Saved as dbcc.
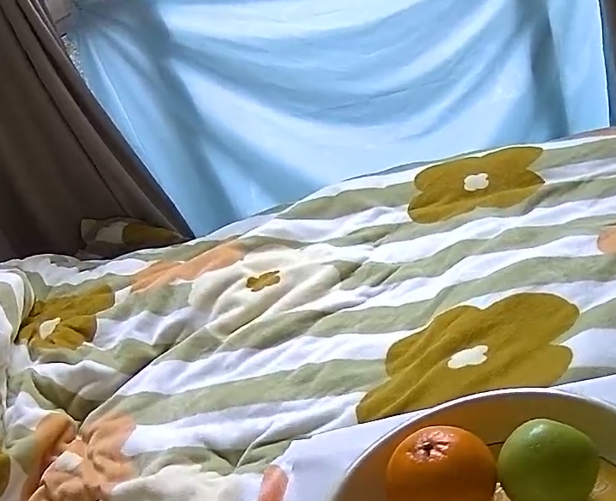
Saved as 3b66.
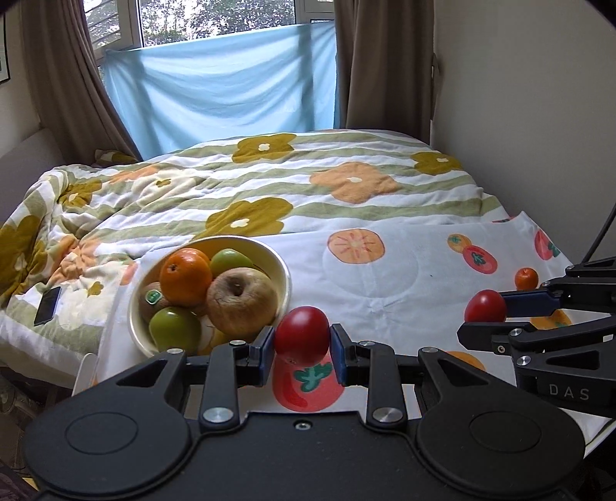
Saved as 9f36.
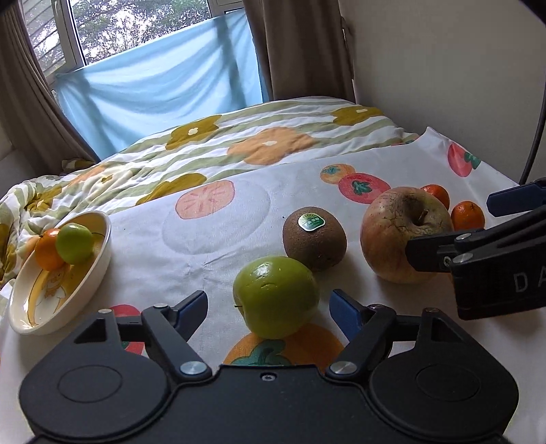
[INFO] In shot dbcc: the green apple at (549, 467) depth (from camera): 0.283m.
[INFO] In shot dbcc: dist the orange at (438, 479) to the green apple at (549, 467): 0.057m.
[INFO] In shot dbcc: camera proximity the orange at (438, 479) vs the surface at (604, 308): The orange at (438, 479).
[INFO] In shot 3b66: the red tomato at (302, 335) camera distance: 0.146m.
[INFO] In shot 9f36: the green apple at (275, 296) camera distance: 0.129m.
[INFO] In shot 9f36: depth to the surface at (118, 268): 0.250m.
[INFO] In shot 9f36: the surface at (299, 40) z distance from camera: 1.071m.
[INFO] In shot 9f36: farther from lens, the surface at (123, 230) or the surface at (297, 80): The surface at (297, 80).
